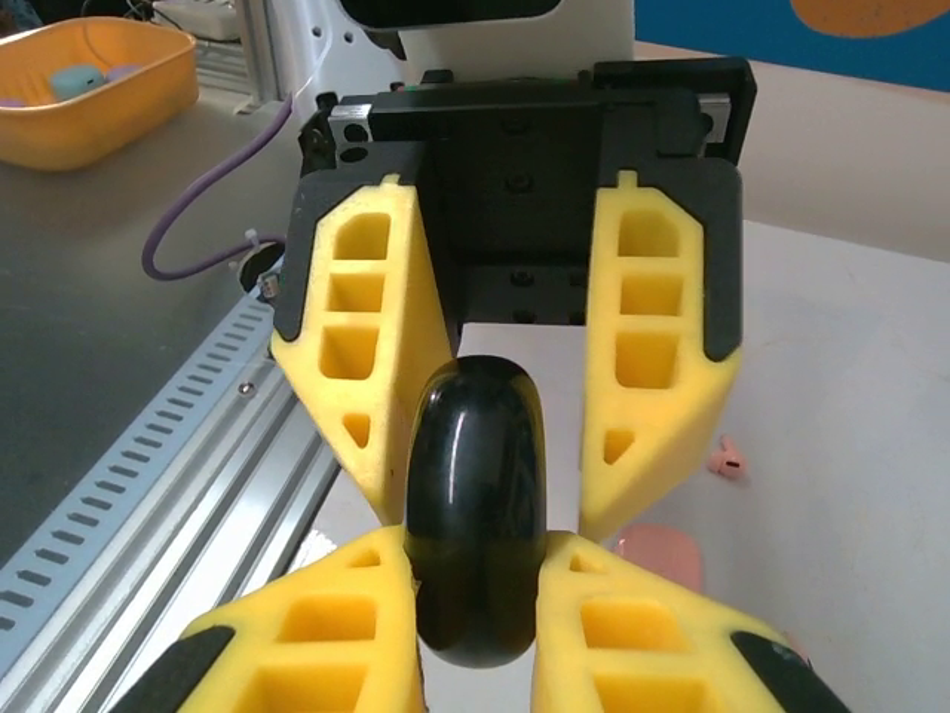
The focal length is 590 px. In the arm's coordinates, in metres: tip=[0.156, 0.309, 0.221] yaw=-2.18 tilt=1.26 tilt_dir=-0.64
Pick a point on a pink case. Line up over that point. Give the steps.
Pink case: at (661, 550)
Going straight down, the gripper lands at: (480, 565)
Offset right in the picture ≈ 0.118 m
Offset up in the picture ≈ 0.103 m
Picture right, in the arm's axes = (cos(yaw), sin(yaw)) = (cos(-2.18), sin(-2.18)) = (-0.572, -0.820)
Picture up, in the arm's axes = (-sin(yaw), cos(yaw)) = (0.820, -0.572)
Move = offset right × picture right + offset up × picture up = 0.118 × (-0.572, -0.820) + 0.103 × (0.820, -0.572) = (0.017, -0.156) m
Goal = tip + move = (0.156, 0.309) + (0.017, -0.156) = (0.173, 0.153) m
Length of the move = √(0.017² + (-0.156)²) = 0.157 m
Lined up before moving (within 0.02 m)? 0.157 ≥ 0.02, so no
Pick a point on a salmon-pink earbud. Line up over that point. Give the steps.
Salmon-pink earbud: at (726, 459)
Going straight down, the gripper lands at: (480, 565)
Offset right in the picture ≈ 0.177 m
Offset up in the picture ≈ 0.170 m
Picture right, in the arm's axes = (cos(yaw), sin(yaw)) = (cos(-2.18), sin(-2.18)) = (-0.572, -0.820)
Picture up, in the arm's axes = (-sin(yaw), cos(yaw)) = (0.820, -0.572)
Move = offset right × picture right + offset up × picture up = 0.177 × (-0.572, -0.820) + 0.170 × (0.820, -0.572) = (0.038, -0.242) m
Goal = tip + move = (0.156, 0.309) + (0.038, -0.242) = (0.194, 0.067) m
Length of the move = √(0.038² + (-0.242)²) = 0.245 m
Lined up before moving (within 0.02 m)? 0.245 ≥ 0.02, so no
